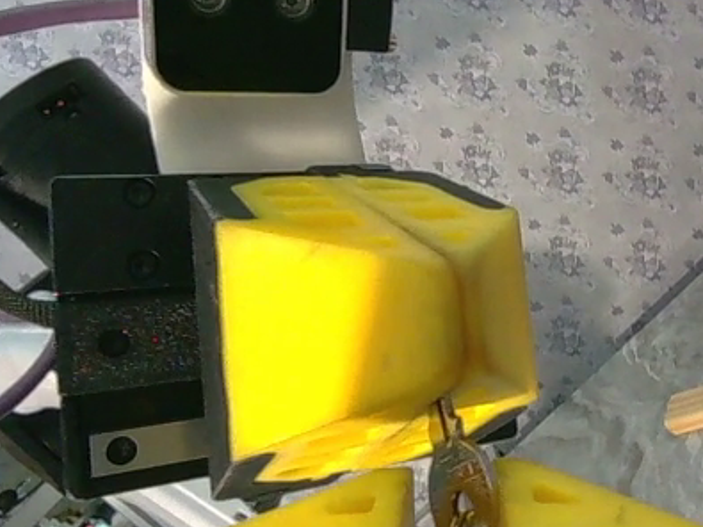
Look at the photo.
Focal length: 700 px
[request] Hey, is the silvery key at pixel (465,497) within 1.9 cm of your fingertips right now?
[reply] yep
